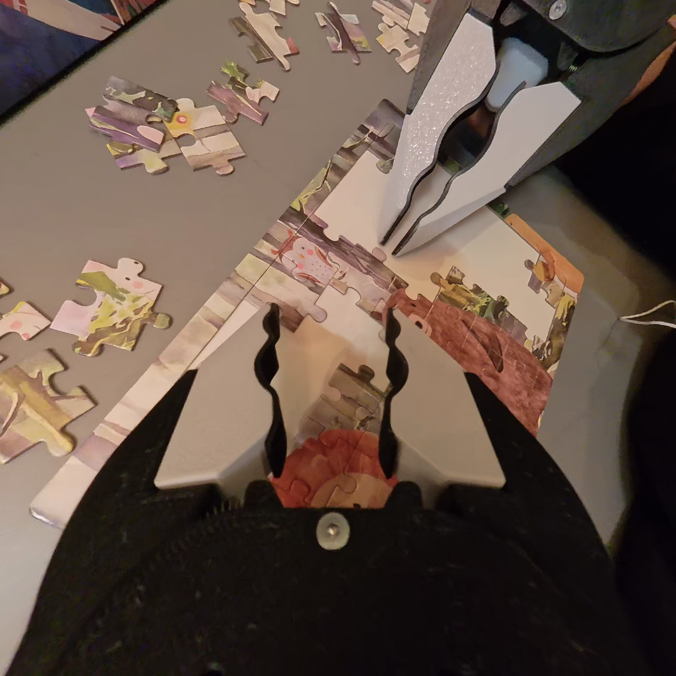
Prompt: depth of the surface at (x=605, y=335)
Report lengths in mm.
Response: Maybe 234 millimetres.

Prompt: In this picture, how far from the camera is the surface at (x=556, y=407) (mm)?
Response: It's roughly 203 millimetres from the lens.

Prompt: I'd like the distance from the camera to the surface at (x=330, y=14). Report lengths in mm.
Response: About 206 millimetres.

Prompt: From where the camera is, is the surface at (x=527, y=120) the more distant one compared to the surface at (x=330, y=102)? Yes or no?
Response: no

Prompt: Distance of the surface at (x=620, y=6) from camera < 50 millimetres? Yes or no?
Response: no

Prompt: What's the distance to the surface at (x=30, y=501) from the camera position (mm)?
Response: The camera is 109 millimetres from the surface at (x=30, y=501).

Prompt: If I drew a straight line from the surface at (x=556, y=407) to the surface at (x=330, y=14), how long would it be (mm)?
Response: About 327 millimetres apart.

